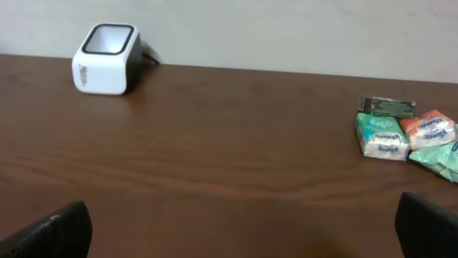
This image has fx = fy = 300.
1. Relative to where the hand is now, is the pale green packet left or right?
Right, that's it.
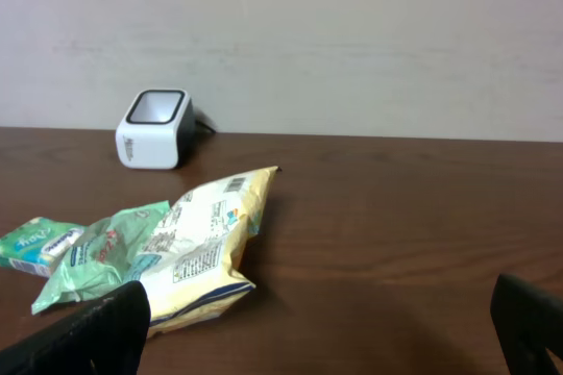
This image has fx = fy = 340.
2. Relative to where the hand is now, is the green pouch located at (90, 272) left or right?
Left, that's it.
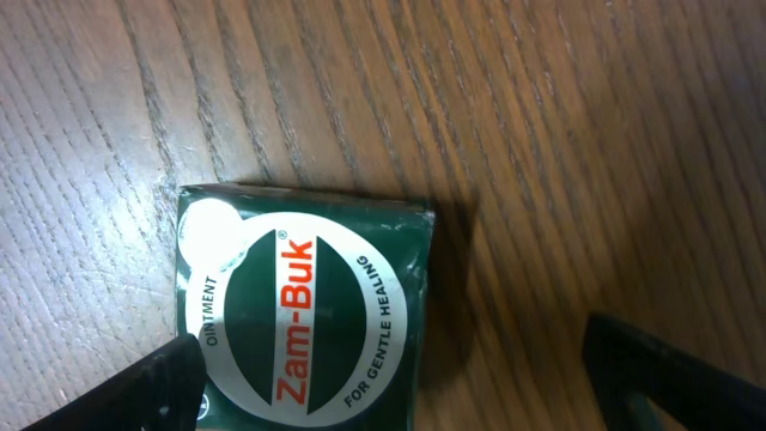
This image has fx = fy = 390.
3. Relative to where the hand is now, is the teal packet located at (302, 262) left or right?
Left, that's it.
